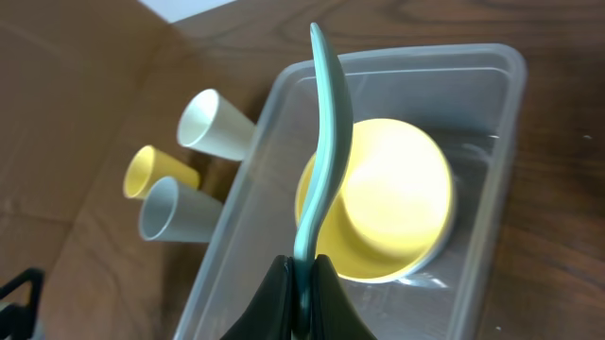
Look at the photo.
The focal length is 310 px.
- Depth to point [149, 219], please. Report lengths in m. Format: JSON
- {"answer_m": 0.371}
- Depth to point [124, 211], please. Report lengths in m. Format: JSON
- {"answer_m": 0.608}
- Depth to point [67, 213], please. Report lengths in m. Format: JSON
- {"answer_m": 0.760}
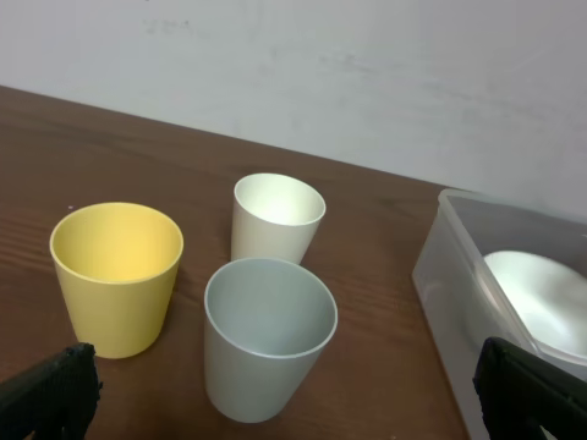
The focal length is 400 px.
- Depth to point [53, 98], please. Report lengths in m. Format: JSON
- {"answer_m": 0.558}
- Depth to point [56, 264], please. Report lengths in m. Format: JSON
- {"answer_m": 0.211}
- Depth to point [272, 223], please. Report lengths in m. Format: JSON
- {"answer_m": 0.288}
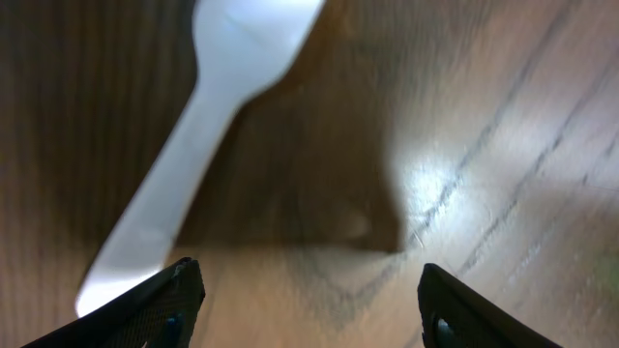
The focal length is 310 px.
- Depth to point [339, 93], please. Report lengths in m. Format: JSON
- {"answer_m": 0.090}
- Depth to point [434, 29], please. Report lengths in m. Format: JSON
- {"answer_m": 0.083}
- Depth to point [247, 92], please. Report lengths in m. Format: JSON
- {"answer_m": 0.090}
